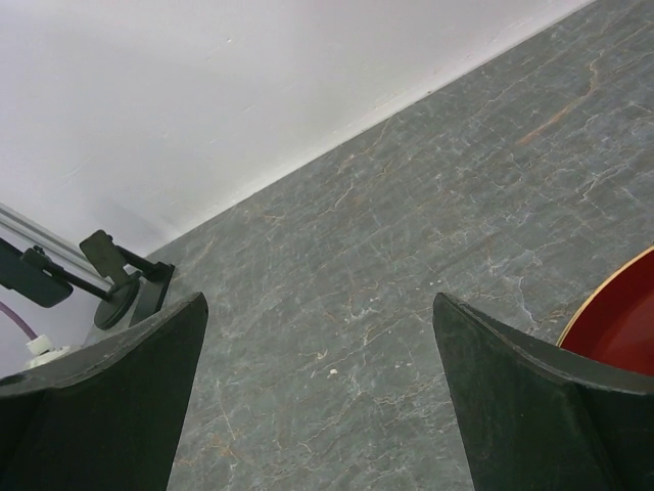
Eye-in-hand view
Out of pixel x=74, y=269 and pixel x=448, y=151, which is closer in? pixel x=448, y=151
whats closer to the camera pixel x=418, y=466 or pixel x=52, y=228 pixel x=418, y=466
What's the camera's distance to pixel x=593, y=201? 30.0 centimetres
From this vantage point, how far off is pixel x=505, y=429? 9.1 centimetres
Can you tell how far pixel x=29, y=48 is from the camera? 54.9 centimetres
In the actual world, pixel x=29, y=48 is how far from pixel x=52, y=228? 40.1 centimetres
